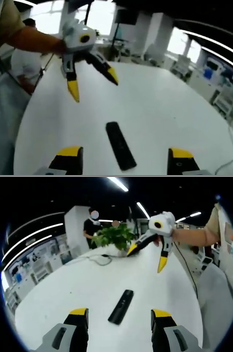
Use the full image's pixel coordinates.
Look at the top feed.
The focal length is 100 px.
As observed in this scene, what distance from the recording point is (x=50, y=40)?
229 mm

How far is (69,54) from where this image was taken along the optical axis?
231mm

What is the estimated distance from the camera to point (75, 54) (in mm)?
243

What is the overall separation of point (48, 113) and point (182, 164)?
372mm

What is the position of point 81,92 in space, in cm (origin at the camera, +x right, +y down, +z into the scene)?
(-15.1, 1.8, 42.4)

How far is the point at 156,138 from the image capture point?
282 millimetres

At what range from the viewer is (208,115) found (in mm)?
450

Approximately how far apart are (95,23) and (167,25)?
8.581 feet

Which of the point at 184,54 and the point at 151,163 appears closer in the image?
the point at 151,163

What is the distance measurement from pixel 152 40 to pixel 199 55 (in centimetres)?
240.5

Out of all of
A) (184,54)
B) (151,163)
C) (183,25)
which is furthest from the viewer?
(184,54)

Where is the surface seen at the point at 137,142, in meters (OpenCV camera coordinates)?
(0.060, 0.158, 0.264)

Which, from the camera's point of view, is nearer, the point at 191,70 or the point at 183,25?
the point at 191,70

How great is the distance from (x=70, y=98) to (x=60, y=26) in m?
3.75

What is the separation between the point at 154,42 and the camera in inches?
132.56

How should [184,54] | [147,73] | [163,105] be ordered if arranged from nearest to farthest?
1. [163,105]
2. [147,73]
3. [184,54]

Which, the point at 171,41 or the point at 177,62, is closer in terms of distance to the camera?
the point at 177,62

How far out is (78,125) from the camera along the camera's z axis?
0.917ft

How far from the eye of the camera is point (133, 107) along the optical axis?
0.40 meters

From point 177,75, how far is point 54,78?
313.2 centimetres

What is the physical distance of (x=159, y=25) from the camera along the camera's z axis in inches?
118.95

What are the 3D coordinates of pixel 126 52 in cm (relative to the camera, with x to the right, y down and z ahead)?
(22.5, -84.3, 234.2)

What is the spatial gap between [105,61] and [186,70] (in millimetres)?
3062
